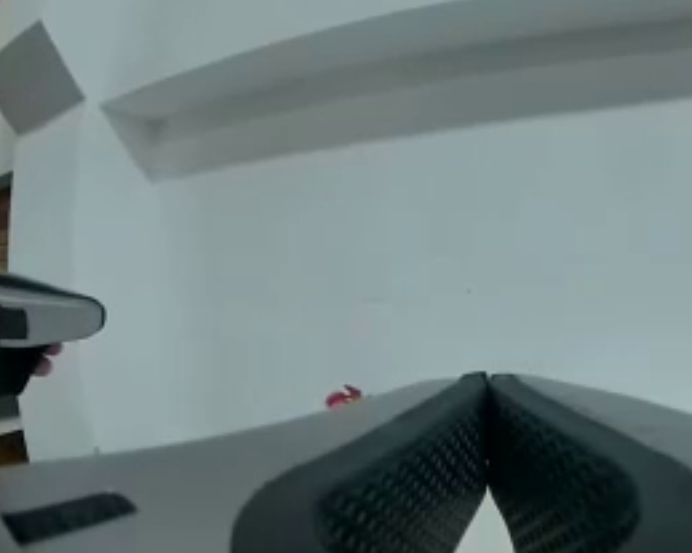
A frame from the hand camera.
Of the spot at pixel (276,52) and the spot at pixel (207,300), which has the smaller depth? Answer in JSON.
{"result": "spot at pixel (276,52)"}
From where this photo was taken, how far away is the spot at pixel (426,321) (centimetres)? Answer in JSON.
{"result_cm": 73.0}
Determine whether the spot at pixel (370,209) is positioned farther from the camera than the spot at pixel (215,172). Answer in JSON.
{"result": false}
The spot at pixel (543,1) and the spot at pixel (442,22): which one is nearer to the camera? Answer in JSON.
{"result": "spot at pixel (543,1)"}
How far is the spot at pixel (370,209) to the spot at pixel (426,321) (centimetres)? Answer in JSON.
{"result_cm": 23.0}
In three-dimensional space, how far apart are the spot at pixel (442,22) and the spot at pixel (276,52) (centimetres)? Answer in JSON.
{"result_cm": 30.9}
